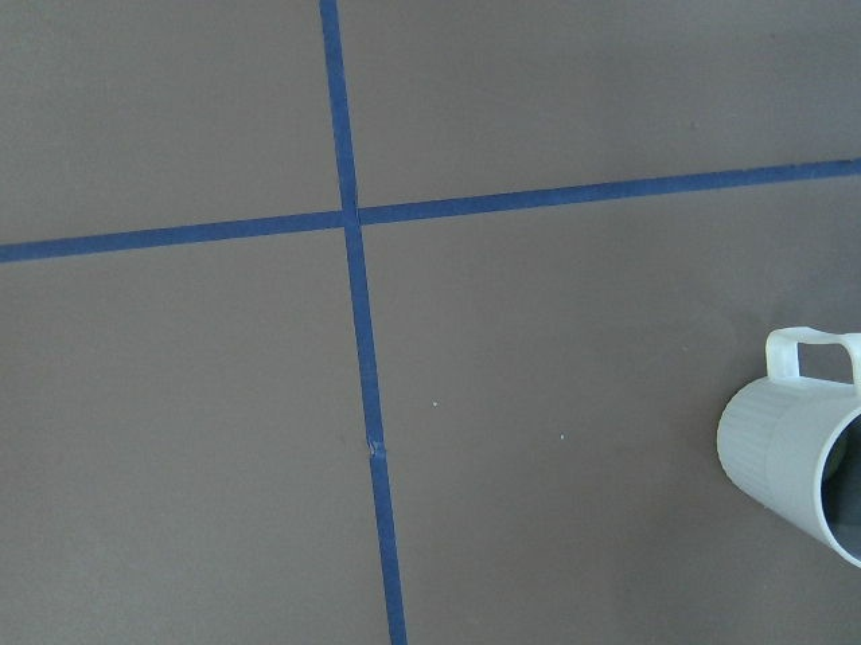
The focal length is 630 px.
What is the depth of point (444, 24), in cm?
36.2
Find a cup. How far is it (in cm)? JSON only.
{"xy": [790, 426], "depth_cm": 31.2}
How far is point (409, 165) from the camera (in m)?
0.365
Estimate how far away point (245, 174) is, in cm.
36.0
